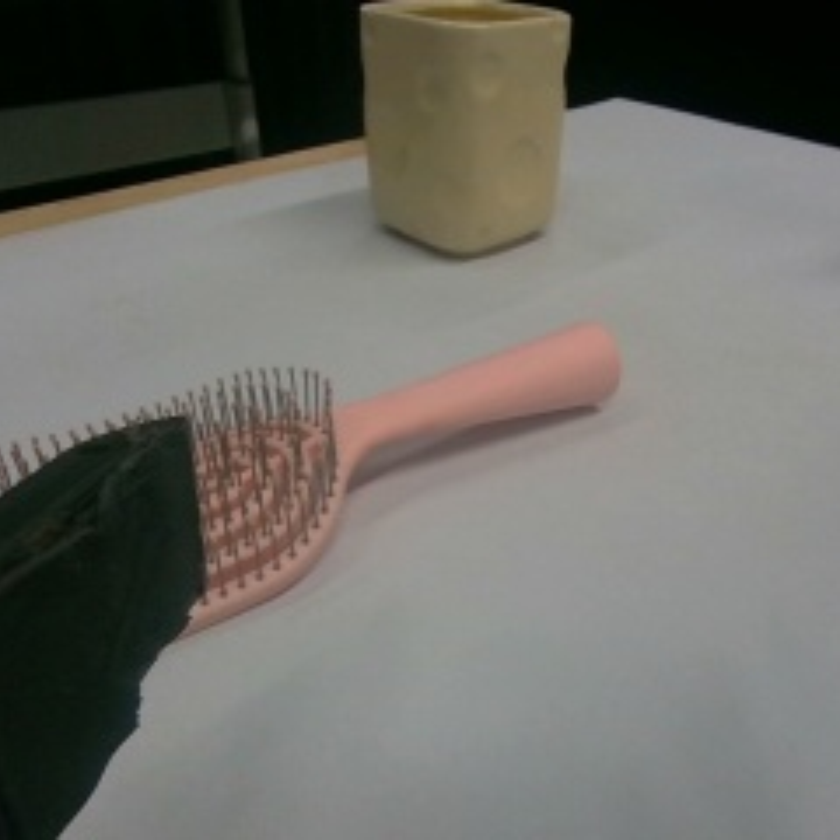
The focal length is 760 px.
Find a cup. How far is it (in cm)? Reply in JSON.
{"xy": [463, 61], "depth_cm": 33.3}
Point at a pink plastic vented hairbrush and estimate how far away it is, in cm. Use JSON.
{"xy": [285, 446], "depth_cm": 22.0}
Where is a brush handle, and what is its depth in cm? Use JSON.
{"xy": [551, 376], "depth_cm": 26.0}
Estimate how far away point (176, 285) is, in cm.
35.7
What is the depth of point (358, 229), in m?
0.424
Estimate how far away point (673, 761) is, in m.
0.170
